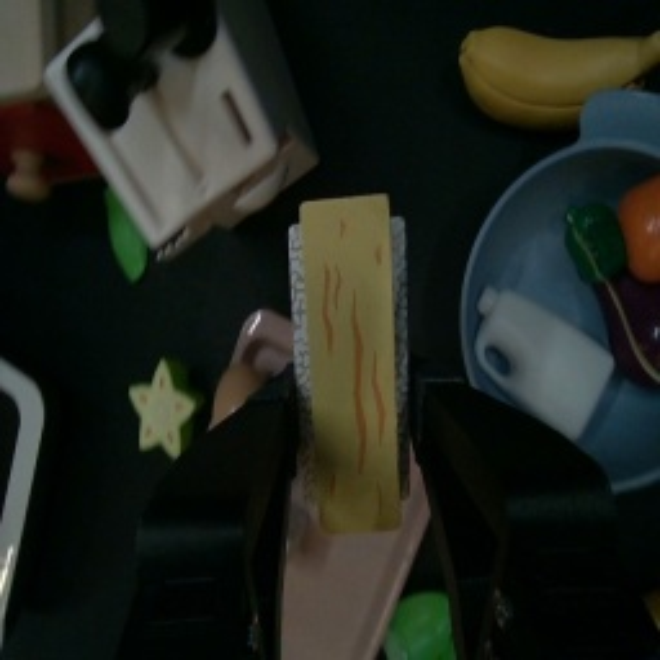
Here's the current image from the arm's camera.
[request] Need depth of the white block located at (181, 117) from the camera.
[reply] 0.164 metres.
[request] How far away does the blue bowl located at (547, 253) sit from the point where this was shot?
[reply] 0.226 metres.
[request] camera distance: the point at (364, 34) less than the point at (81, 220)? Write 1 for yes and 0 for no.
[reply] 1
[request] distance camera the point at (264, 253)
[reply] 0.274 metres.
